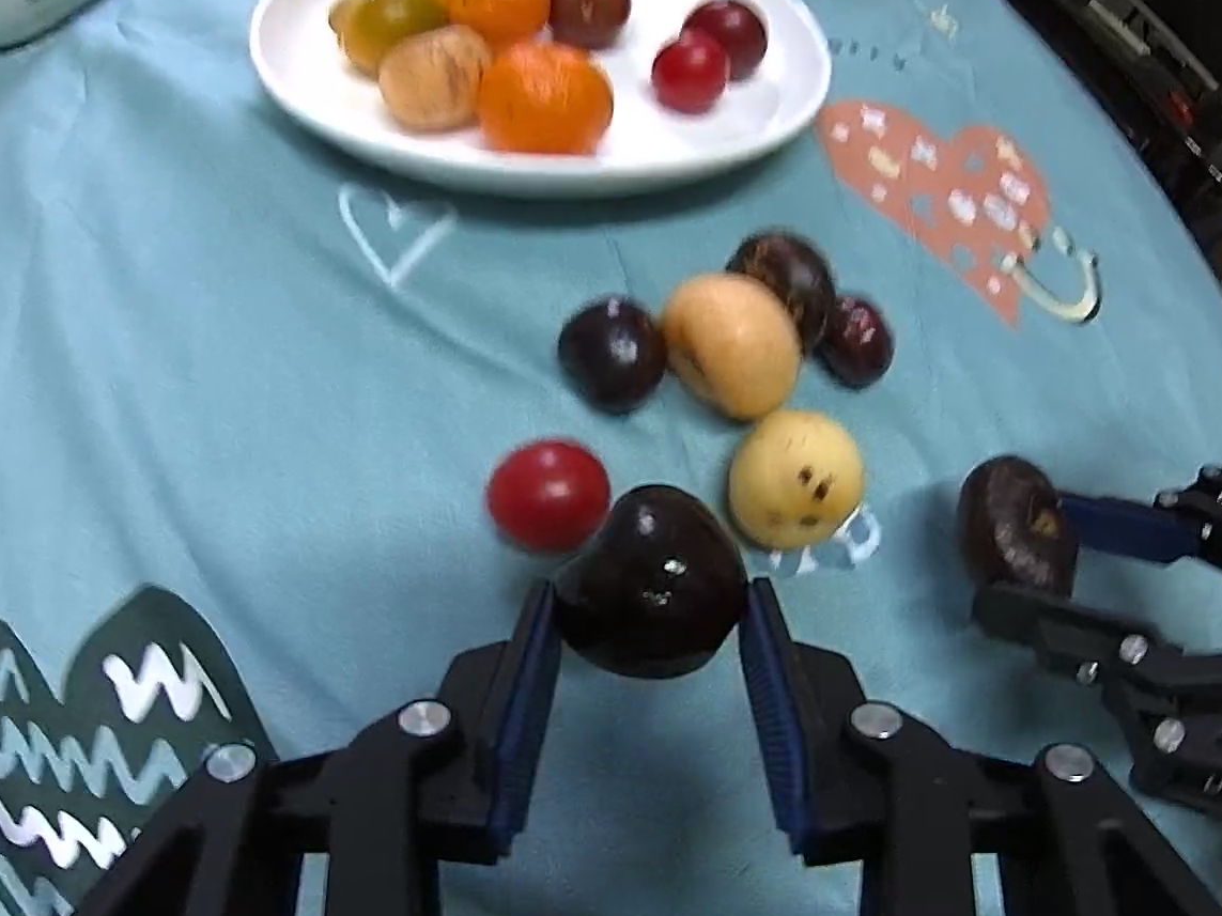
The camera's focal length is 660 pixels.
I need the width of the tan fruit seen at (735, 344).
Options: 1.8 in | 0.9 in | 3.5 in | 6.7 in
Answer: 1.8 in
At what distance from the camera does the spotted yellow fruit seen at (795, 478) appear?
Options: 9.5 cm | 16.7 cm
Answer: 16.7 cm
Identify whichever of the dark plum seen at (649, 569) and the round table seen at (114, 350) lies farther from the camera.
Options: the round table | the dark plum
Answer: the round table
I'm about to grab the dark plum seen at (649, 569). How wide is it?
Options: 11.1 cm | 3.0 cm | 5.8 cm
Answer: 3.0 cm
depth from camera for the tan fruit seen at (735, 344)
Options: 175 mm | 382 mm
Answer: 175 mm
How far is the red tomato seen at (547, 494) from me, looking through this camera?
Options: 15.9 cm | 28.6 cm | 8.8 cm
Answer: 15.9 cm
